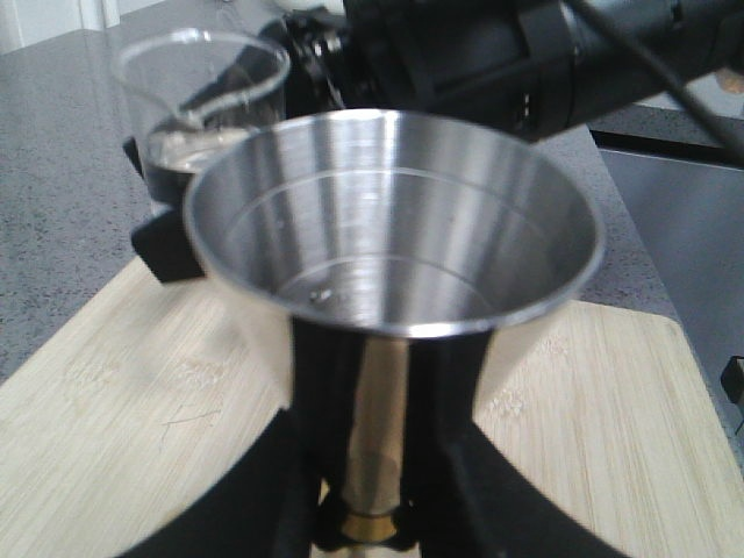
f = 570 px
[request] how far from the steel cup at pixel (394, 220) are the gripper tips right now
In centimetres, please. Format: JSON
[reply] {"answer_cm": 4.7}
